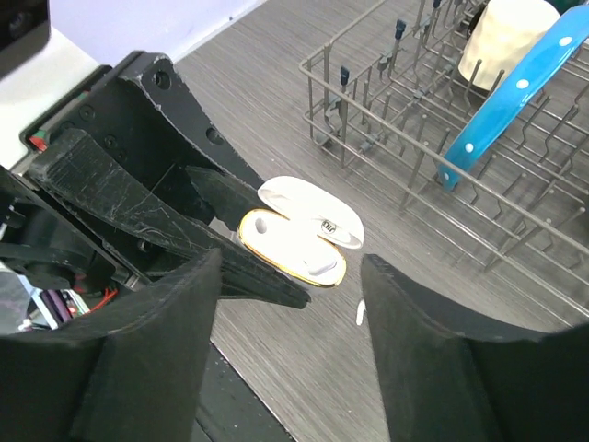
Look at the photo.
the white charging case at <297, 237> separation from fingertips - 2.0 cm
